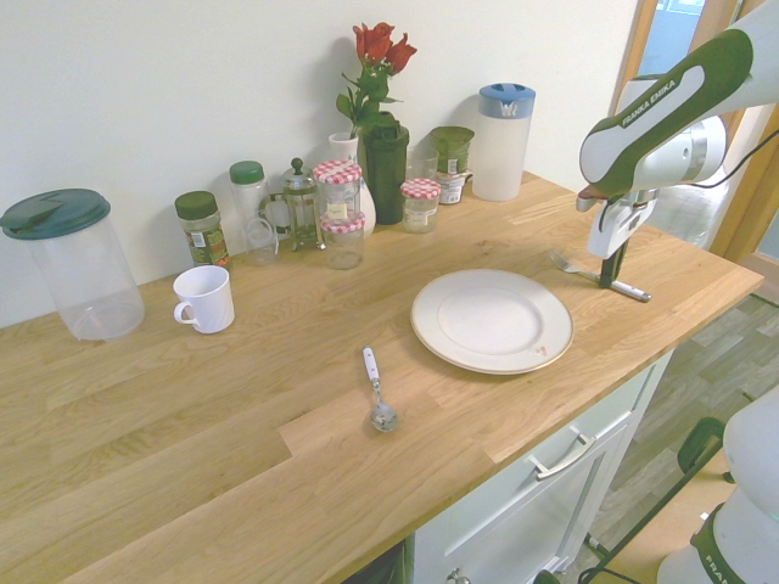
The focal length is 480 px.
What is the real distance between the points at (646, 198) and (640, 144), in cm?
20.8
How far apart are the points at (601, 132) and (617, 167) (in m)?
0.053
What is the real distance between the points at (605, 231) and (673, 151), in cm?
15.6
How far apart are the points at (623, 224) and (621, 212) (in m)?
0.042
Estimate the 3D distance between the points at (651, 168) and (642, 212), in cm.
22.7
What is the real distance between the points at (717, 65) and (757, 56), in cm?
3.0
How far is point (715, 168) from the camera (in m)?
0.611
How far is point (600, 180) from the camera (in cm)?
61.8
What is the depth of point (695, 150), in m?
0.593
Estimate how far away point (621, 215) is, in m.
0.721
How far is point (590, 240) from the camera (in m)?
0.742
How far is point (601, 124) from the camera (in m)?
0.612
